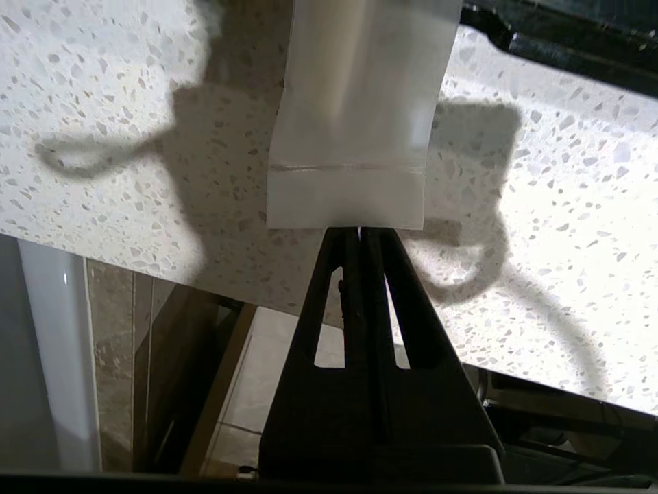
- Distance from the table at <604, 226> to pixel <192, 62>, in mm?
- 156 mm.
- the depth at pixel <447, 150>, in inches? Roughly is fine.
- 6 in.
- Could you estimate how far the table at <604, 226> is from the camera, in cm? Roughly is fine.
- 16 cm.
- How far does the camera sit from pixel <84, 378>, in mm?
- 644 mm.
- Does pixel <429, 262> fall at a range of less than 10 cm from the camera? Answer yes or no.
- No.
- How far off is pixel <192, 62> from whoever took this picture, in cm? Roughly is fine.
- 15 cm.
